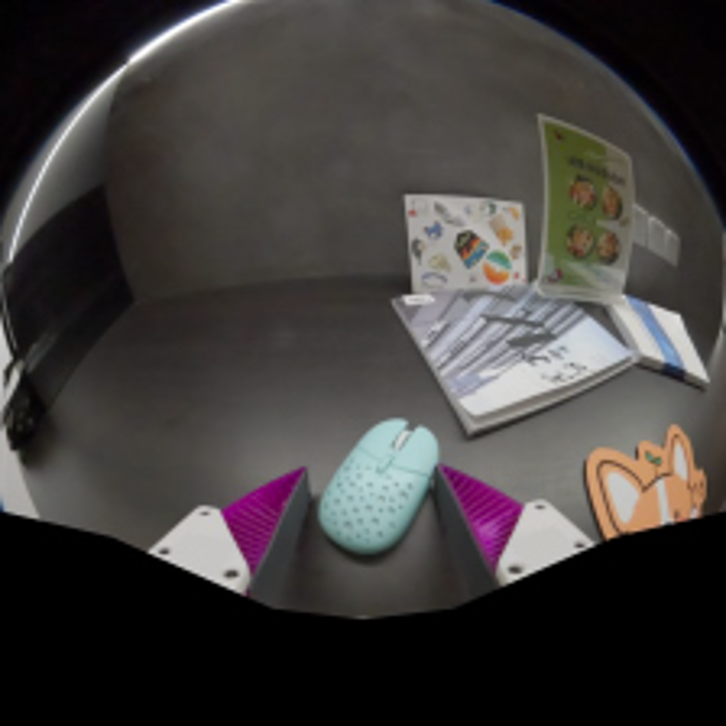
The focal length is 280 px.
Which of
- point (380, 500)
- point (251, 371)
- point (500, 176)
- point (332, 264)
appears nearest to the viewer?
point (380, 500)

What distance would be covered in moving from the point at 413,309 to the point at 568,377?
0.213 metres

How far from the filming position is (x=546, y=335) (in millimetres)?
303

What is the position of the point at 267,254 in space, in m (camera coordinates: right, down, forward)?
(-0.178, -0.199, 0.478)

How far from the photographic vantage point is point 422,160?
1.147 ft

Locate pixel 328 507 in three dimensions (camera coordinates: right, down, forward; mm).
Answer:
(-20, 86, 151)

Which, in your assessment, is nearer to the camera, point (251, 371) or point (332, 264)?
point (251, 371)

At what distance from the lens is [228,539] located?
0.077 meters

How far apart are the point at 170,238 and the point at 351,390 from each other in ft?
1.742

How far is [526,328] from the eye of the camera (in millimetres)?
316

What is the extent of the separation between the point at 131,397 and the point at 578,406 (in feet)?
1.795

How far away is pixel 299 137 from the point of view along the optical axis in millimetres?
337

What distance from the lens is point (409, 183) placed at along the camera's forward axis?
1.236ft

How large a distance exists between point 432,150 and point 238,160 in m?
0.327

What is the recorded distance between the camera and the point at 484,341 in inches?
11.81

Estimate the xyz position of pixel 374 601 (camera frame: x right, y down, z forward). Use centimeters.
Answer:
(0.7, 15.0, 12.9)

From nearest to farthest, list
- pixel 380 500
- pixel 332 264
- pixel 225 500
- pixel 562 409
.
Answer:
pixel 380 500
pixel 225 500
pixel 562 409
pixel 332 264

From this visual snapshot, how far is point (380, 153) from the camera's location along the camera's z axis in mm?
350

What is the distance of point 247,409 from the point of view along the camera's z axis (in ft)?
0.869

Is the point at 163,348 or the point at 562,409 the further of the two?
the point at 163,348

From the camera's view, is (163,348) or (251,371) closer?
(251,371)

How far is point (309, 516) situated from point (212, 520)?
0.107 m

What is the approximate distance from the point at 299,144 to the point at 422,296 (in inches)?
12.61
